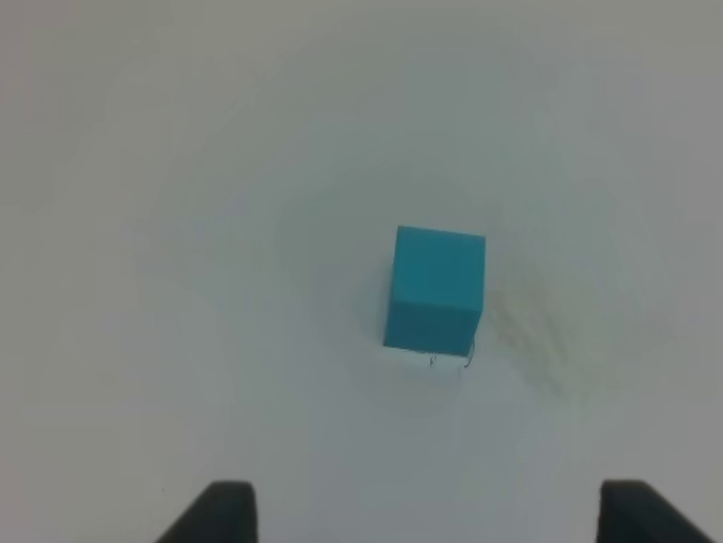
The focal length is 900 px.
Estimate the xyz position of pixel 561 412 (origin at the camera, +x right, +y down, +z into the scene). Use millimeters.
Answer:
(85, 60, 379)

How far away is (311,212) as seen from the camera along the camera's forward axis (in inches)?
17.55

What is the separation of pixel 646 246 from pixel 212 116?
0.236 metres

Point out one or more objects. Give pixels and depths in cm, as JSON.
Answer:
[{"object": "blue cube", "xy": [435, 290], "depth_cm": 36.3}]

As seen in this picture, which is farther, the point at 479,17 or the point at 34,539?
the point at 479,17

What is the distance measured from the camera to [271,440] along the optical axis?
36.5 cm

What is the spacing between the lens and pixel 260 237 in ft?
1.423

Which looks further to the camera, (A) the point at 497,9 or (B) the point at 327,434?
(A) the point at 497,9

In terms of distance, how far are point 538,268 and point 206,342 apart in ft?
0.525

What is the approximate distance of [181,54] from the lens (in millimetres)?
515

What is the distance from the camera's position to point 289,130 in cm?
48.1

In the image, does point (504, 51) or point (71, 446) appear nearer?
point (71, 446)

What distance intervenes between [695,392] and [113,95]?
33.0cm

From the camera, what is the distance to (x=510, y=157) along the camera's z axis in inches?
18.84

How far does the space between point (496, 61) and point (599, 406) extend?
236mm

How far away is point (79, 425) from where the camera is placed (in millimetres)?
366

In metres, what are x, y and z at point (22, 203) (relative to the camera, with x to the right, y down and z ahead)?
(-0.160, -0.032, 0.439)

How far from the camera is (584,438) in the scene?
37.1cm
